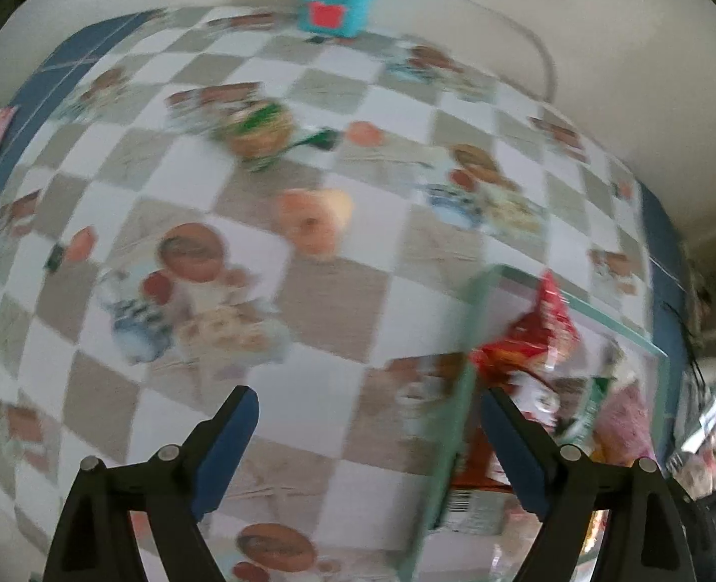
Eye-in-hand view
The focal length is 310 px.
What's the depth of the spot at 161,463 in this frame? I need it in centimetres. Estimated at 6.0cm.
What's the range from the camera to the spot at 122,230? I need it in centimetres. 17.2cm or so.
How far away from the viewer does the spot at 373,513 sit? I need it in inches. Estimated at 6.2in.
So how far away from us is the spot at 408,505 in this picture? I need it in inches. Roughly 6.4in.
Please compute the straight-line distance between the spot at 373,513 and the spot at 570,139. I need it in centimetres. It's about 45.7cm.
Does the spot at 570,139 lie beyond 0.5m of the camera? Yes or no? no
